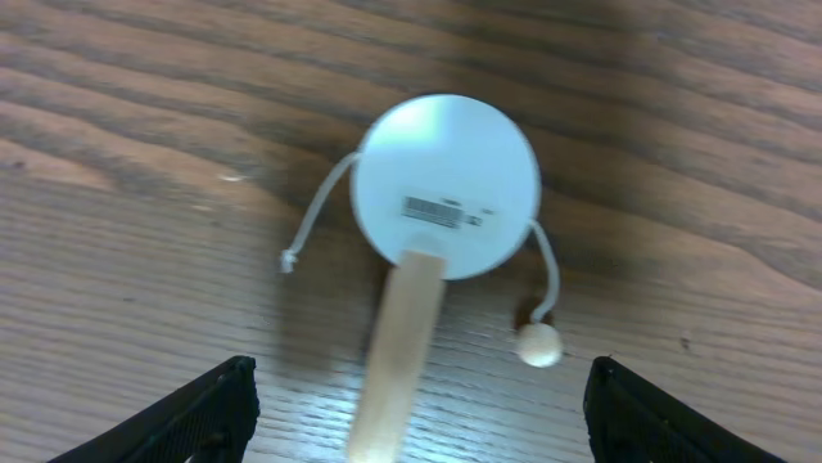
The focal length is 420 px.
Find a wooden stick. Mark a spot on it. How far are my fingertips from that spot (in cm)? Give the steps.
Where the fingertips would meet: at (410, 380), depth: about 9.5 cm
Wooden stick: at (415, 288), depth: about 11.1 cm
Forward = object depth - fingertip depth = 11.1 - 9.5 = 1.6 cm
Right of the fingertips: about 0.1 cm
Down from the fingertips: about -1.9 cm
Distance = sqrt(forward^2 + right^2 + down^2) = sqrt(1.6^2 + 0.1^2 + (-1.9)^2) = 2.5 cm
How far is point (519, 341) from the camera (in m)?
0.121
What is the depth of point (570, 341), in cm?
12.4
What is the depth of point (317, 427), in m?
0.129
